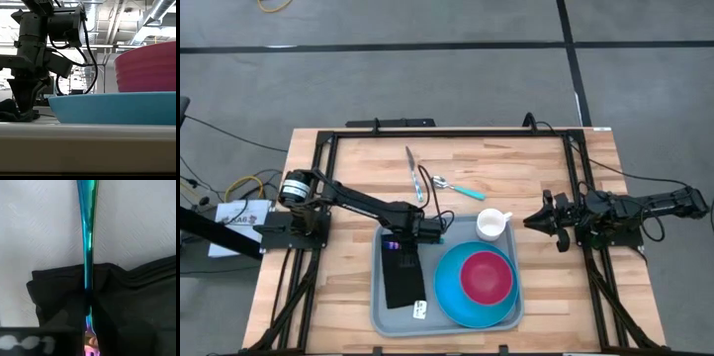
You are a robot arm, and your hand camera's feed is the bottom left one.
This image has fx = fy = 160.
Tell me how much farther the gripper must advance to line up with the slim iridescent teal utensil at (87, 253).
About 0.008 m.
